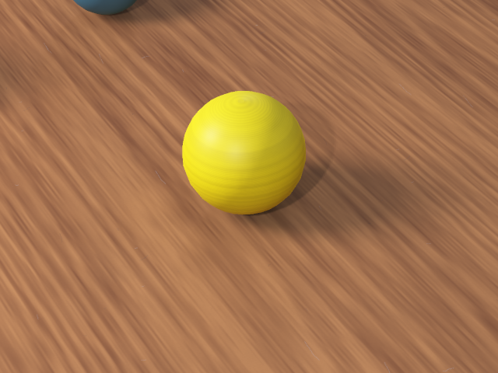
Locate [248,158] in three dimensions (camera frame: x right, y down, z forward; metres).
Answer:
(0.000, -0.014, 0.732)

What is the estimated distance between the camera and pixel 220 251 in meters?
0.752

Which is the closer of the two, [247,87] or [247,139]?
[247,139]

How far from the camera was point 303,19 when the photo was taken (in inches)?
37.01

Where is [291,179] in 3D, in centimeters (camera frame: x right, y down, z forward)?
(2.2, -0.3, 74.9)

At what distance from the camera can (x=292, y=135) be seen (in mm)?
746

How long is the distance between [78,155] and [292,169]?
0.485 feet

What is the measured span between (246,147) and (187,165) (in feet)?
0.124

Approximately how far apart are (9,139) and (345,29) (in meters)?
0.234

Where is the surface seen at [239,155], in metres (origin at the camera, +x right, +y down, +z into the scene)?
(-0.005, -0.016, 0.732)

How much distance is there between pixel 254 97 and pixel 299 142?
33mm

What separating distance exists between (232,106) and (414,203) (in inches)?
4.61

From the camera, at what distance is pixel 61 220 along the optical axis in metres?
0.780

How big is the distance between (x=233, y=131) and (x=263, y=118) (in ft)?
0.058

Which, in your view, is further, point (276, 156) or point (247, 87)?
point (247, 87)

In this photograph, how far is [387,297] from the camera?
717 mm

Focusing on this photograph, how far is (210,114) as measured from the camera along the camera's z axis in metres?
0.745

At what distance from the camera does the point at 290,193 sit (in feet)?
2.501

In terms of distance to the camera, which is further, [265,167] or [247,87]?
[247,87]

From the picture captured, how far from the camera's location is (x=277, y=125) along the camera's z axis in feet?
2.429

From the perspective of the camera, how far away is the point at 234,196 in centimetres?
74.2
